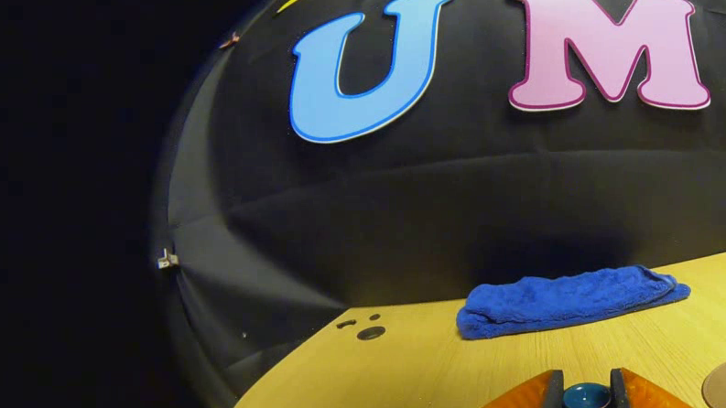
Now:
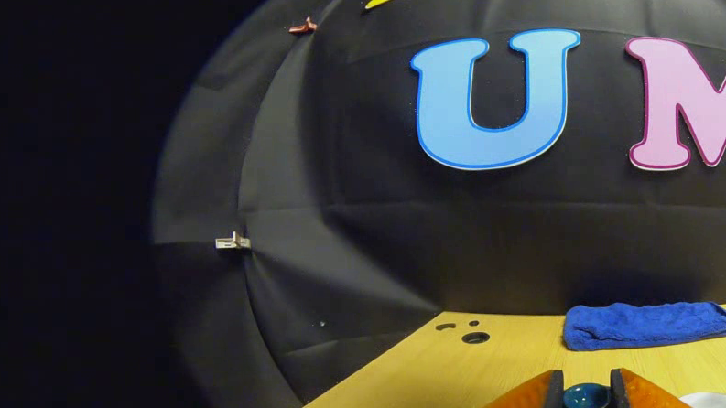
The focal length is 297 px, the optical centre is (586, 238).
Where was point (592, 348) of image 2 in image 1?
[489, 334]
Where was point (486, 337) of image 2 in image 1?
[382, 331]
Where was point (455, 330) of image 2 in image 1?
[354, 327]
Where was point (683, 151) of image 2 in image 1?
[576, 87]
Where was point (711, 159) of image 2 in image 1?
[613, 94]
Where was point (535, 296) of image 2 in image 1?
[430, 280]
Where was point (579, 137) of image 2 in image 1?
[452, 88]
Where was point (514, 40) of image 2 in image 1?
[389, 6]
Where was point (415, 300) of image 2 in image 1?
[319, 299]
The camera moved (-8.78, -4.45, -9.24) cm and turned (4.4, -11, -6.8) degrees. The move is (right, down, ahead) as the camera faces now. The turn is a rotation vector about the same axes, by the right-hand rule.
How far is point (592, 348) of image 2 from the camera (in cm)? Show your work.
In image 1: (489, 334)
Lens distortion: too large to triangulate
Depth by eye ≈ 47.2 cm
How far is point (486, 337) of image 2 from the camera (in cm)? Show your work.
In image 1: (382, 331)
Lens distortion: too large to triangulate
Depth by eye ≈ 51.5 cm
